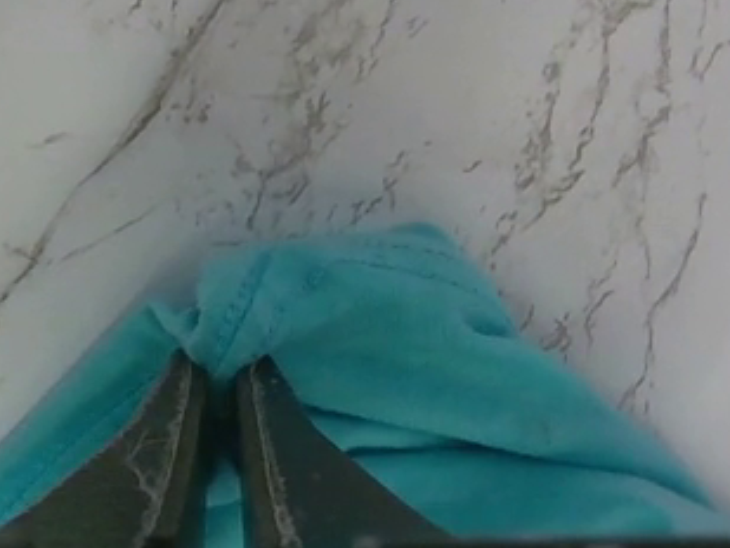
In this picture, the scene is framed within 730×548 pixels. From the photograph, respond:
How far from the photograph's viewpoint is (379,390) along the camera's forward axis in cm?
16.0

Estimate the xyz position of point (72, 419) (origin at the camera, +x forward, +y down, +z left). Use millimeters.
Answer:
(154, 25, 50)

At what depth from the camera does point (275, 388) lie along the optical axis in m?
0.13

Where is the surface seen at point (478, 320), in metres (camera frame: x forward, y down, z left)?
(0.172, 0.008, -0.020)

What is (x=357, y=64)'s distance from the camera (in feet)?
0.53

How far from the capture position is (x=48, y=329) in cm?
15.1

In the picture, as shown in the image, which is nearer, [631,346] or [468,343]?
[468,343]

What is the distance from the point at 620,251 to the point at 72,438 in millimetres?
117

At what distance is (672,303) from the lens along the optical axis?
0.693 feet

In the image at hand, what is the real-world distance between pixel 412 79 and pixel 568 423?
6.9 centimetres

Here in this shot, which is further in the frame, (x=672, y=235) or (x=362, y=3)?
(x=672, y=235)

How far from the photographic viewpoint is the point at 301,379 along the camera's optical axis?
15.2 centimetres

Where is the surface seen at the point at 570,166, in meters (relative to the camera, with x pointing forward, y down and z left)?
(0.188, -0.021, -0.040)

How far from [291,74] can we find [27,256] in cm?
5.4

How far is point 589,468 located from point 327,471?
0.328 ft

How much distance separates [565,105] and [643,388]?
7.0 centimetres

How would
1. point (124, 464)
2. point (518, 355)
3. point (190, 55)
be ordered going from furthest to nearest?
1. point (518, 355)
2. point (190, 55)
3. point (124, 464)

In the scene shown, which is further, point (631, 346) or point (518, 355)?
point (631, 346)

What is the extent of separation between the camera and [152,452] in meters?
0.10

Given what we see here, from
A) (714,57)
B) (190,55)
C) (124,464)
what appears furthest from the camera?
(714,57)

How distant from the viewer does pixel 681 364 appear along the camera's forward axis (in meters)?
0.22

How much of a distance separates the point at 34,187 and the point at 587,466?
11.4cm

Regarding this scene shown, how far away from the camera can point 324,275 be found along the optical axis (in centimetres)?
15.3
